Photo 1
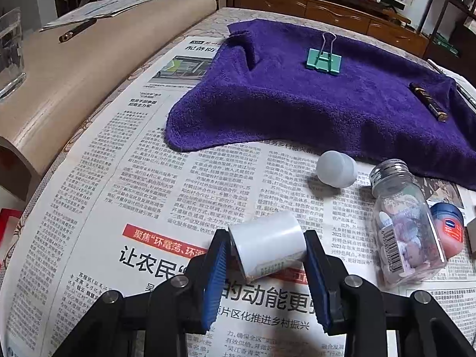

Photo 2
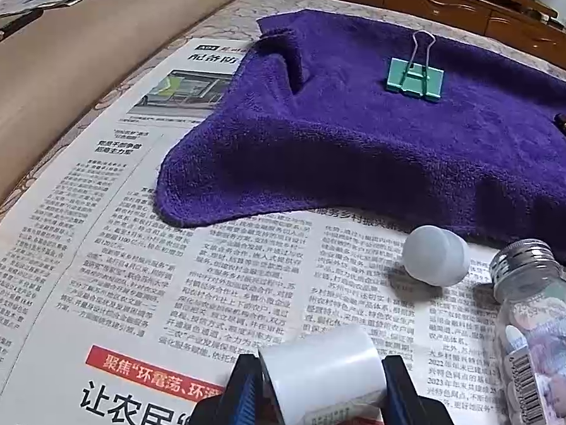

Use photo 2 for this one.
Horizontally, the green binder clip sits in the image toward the right.
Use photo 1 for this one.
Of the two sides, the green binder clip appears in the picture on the right.
